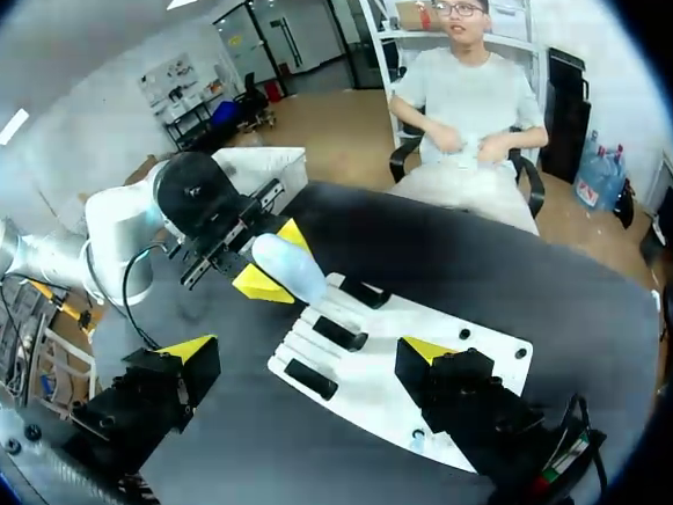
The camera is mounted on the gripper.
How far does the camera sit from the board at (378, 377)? about 0.243 m
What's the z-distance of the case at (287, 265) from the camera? about 0.143 m
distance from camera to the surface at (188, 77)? about 2.813 m
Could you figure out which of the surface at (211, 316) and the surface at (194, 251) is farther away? the surface at (211, 316)
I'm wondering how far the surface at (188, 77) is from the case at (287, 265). about 4.735 m
